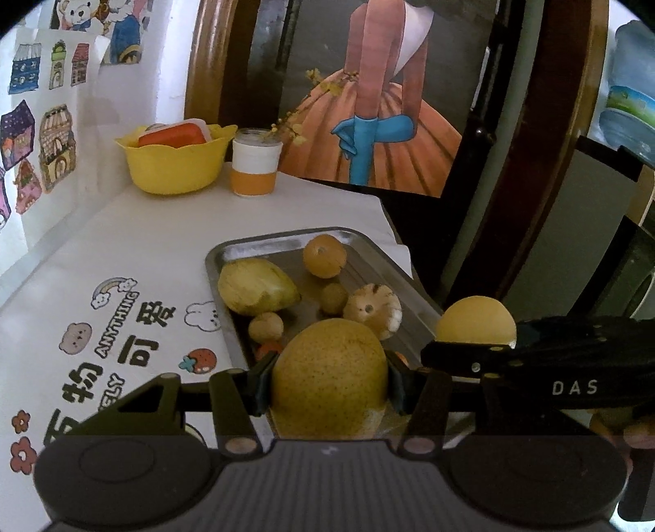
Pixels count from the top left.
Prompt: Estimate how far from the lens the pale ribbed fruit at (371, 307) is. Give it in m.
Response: 0.25 metres

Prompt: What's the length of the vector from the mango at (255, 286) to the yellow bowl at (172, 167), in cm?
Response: 28 centimetres

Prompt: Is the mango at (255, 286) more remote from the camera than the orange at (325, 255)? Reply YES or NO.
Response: NO

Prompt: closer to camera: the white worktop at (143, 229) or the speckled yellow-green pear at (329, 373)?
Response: The speckled yellow-green pear

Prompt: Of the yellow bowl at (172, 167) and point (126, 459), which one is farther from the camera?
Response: The yellow bowl at (172, 167)

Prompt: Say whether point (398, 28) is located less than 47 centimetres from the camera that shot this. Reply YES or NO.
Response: NO

